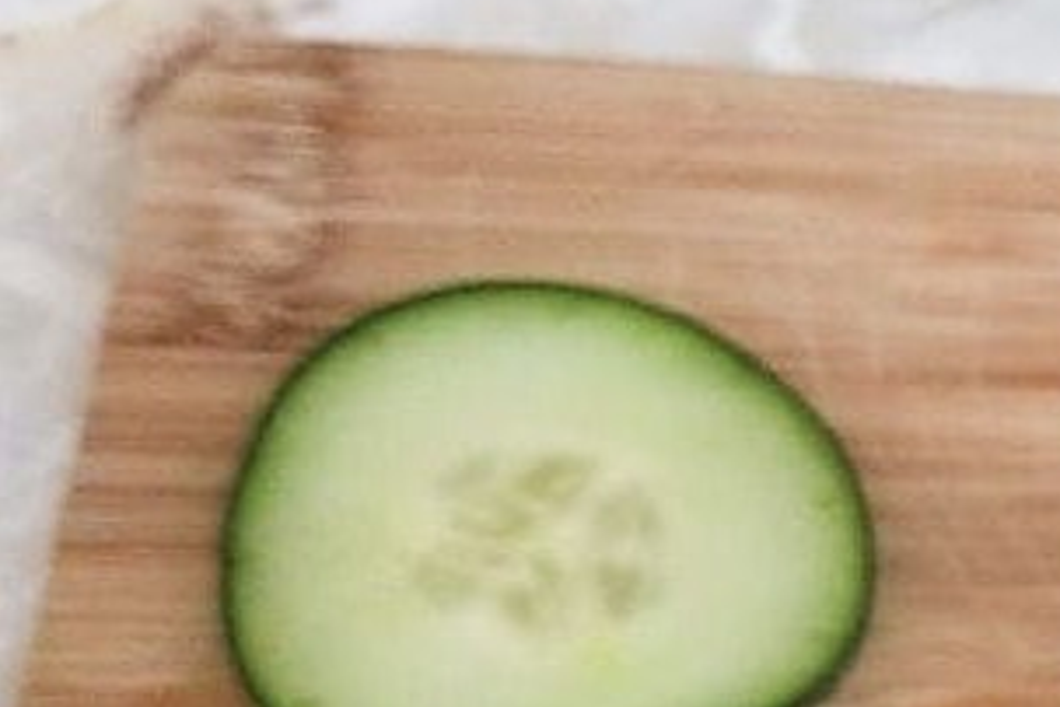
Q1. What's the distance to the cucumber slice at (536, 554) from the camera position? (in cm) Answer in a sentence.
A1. The estimated depth of the cucumber slice at (536, 554) from the camera is 36 cm.

